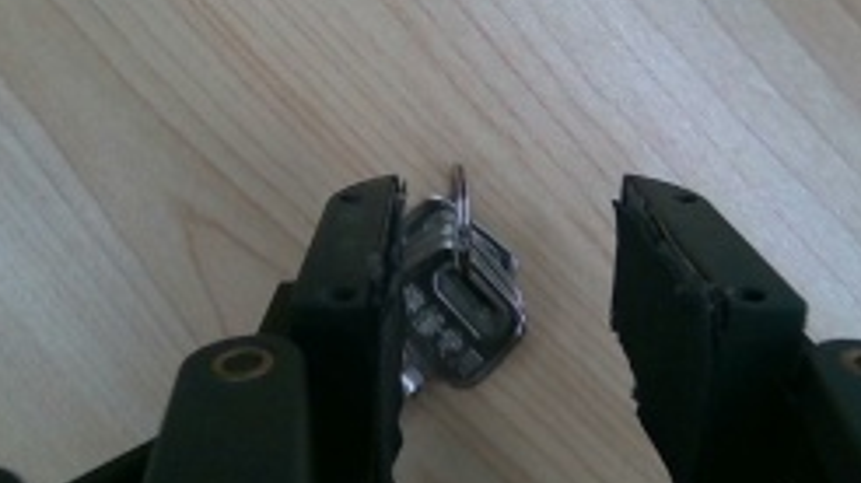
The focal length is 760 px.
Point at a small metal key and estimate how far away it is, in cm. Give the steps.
Position in the image: (460, 292)
Edge pixels: (463, 173), (463, 386)
Apparent size = 386 - 173 = 213 px
Real size ≈ 4.0 cm
Depth = focal length × real size / apparent size = 760 × 4.0 / 213 = 14.3 cm
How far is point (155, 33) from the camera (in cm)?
14.8
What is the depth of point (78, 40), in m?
0.15
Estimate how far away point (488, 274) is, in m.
0.14
